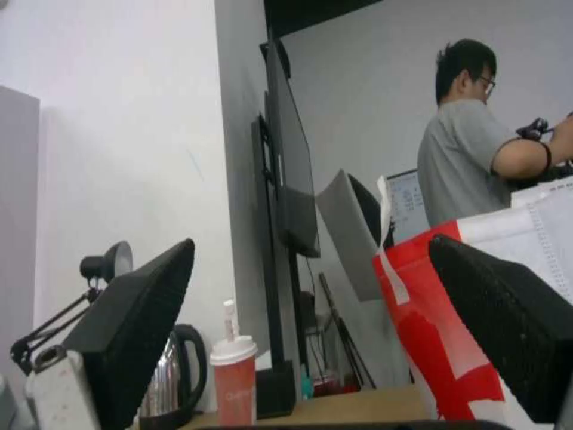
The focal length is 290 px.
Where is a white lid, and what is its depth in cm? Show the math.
Position in the image: (227, 353)
Edges: (210, 356), (255, 345)
Apparent size = √((255 − 210)² + (356 − 345)²) = 46 px
Real size ≈ 8.3 cm
Depth = focal length × real size / apparent size = 290 × 8.3 / 46 = 52.3 cm
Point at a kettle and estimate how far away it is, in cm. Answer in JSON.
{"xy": [170, 402], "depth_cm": 86.3}
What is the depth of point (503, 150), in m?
0.95
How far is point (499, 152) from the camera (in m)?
0.95
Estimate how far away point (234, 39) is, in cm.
134.6
